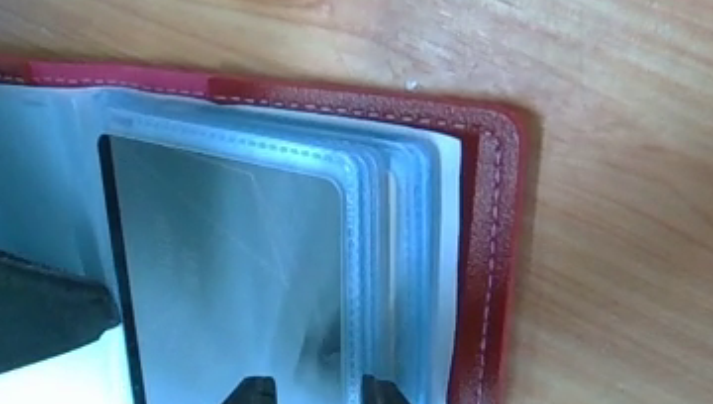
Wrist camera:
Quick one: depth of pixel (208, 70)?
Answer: I'd estimate 6.2 inches.
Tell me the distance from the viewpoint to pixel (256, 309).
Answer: I'd say 6.1 inches.
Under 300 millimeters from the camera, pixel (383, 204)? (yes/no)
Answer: Yes.
